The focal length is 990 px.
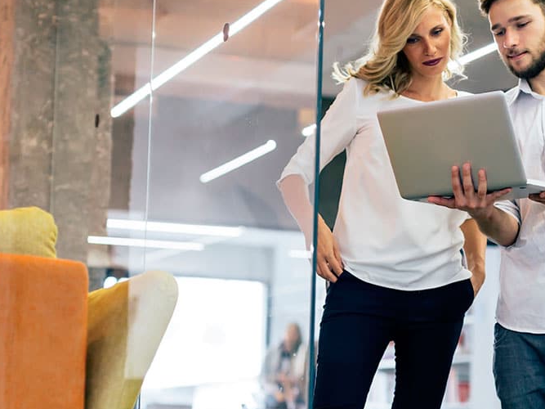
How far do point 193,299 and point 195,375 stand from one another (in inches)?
6.1

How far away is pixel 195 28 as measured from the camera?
239 cm

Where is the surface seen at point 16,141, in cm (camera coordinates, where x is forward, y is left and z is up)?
(321, 84, 21)

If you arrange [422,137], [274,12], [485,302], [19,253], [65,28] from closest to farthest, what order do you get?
[19,253]
[422,137]
[274,12]
[65,28]
[485,302]

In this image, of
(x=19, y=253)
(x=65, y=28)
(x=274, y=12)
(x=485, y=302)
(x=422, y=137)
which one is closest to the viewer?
(x=19, y=253)

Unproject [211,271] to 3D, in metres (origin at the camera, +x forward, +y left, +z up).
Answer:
(2.18, 0.14, -0.15)

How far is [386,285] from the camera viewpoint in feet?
6.66

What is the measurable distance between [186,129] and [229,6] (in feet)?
1.07

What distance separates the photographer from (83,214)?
10.5 feet

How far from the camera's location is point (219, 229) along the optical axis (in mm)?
2298

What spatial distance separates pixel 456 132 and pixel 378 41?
1.29 ft

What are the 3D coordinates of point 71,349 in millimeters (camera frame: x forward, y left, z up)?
(1547, 316, -228)

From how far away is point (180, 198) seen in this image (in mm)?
2408

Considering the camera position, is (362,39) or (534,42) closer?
(534,42)

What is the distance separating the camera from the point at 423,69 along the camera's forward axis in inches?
84.6

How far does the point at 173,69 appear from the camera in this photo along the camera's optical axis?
8.39 feet

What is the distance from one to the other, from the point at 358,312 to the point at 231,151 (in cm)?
54

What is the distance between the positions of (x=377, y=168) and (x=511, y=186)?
14.7 inches

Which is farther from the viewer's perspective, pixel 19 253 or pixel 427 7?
pixel 427 7

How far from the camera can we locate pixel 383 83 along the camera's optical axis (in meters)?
2.14

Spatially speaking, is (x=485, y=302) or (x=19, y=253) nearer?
(x=19, y=253)

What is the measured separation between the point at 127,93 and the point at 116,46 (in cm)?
24

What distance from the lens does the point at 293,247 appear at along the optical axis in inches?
77.7
